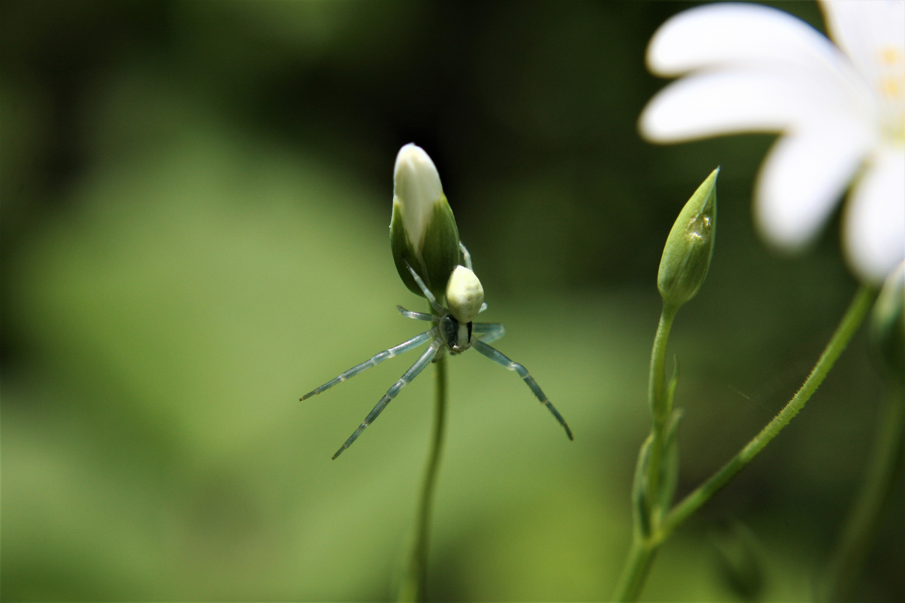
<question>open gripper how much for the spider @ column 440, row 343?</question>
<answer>0.5 in</answer>
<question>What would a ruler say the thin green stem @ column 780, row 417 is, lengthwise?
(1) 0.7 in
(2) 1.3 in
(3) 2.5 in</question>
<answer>1</answer>
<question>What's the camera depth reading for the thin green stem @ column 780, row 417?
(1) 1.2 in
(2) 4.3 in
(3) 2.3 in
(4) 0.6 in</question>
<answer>3</answer>
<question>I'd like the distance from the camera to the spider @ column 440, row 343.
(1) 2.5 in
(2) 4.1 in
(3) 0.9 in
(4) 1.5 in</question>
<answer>1</answer>
